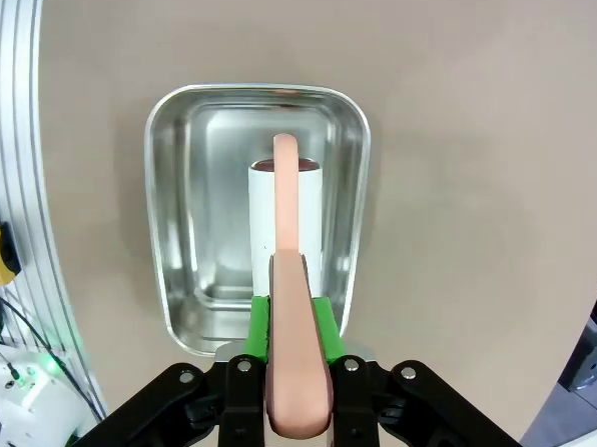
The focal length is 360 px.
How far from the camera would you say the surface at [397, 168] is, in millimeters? 267
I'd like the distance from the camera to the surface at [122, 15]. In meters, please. 0.211
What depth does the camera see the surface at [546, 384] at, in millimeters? 385
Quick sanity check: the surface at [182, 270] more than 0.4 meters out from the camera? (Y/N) N
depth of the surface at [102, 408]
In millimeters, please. 534
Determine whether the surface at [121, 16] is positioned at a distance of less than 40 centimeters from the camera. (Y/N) Y
